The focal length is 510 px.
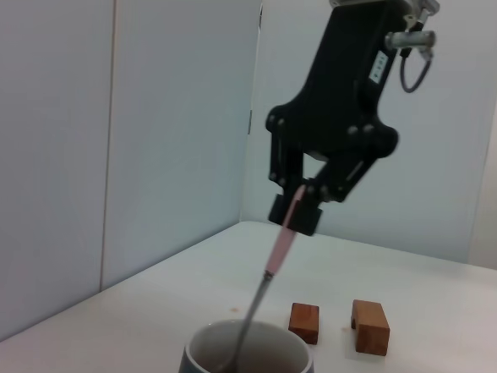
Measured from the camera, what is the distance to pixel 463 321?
0.599 m

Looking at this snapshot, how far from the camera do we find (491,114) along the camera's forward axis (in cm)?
82.0

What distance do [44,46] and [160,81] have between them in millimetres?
191

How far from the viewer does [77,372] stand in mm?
430

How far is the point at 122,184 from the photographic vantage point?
592 mm

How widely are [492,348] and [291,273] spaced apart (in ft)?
0.839

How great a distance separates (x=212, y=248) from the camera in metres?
0.777

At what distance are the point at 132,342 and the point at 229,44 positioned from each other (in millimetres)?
478

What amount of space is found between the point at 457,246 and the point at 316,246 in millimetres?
237

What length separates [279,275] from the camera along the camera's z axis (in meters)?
0.692

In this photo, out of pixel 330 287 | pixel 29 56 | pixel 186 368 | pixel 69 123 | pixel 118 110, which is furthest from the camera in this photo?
pixel 330 287

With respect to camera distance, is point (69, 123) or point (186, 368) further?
point (69, 123)

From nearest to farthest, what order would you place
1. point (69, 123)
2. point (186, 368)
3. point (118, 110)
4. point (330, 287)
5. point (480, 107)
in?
point (186, 368) → point (69, 123) → point (118, 110) → point (330, 287) → point (480, 107)

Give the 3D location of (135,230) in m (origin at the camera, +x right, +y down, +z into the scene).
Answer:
(-0.139, 0.054, 0.635)

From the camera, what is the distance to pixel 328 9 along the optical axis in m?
0.857

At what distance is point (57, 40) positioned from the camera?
46.4 centimetres

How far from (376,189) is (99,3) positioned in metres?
0.556

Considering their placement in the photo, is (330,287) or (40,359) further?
(330,287)

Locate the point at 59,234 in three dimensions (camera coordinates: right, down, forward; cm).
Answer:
(-18.7, 4.8, 51.2)

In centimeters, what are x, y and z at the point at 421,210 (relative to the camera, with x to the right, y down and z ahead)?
(28.8, 4.0, 86.8)

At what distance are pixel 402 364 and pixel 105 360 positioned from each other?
274 millimetres

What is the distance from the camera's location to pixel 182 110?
2.253 ft

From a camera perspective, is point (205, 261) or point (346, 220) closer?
point (205, 261)
